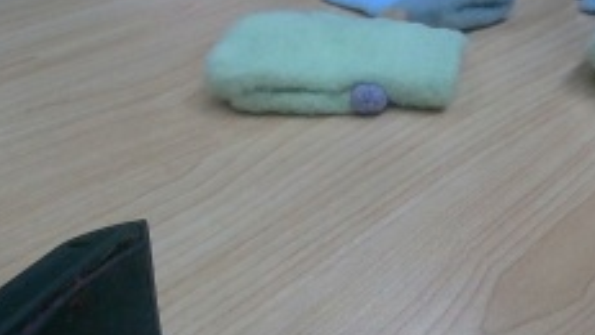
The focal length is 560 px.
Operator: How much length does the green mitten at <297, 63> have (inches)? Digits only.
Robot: 4.2
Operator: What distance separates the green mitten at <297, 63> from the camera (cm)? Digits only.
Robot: 23.8
